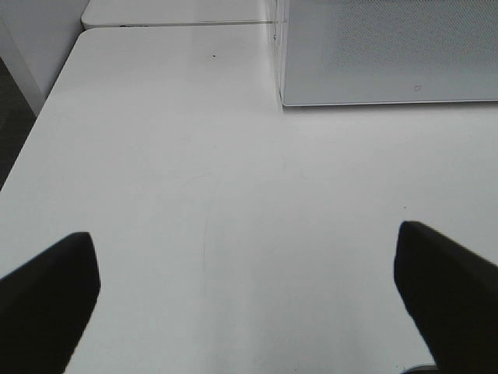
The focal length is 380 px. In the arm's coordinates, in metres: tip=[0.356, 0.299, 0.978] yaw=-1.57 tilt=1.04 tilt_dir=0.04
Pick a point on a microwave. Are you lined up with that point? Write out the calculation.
Microwave: at (388, 51)
Spot straight below the gripper: below the image
Error right in the image ≈ 0.161 m
Error up in the image ≈ 0.349 m
Image right, in the arm's axes = (cos(yaw), sin(yaw)) = (cos(-1.57), sin(-1.57)) = (0.001, -1.000)
Image up, in the arm's axes = (-sin(yaw), cos(yaw)) = (1.000, 0.001)
Move = error right * image right + error up * image up = 0.161 * (0.001, -1.000) + 0.349 * (1.000, 0.001) = (0.349, -0.161) m
Goal = tip + move = (0.356, 0.299) + (0.349, -0.161) = (0.705, 0.138) m
Distance to move = sqrt(0.349^2 + (-0.161)^2) = 0.384 m
Lined up (within 0.02 m)? 0.384 >= 0.02, so no
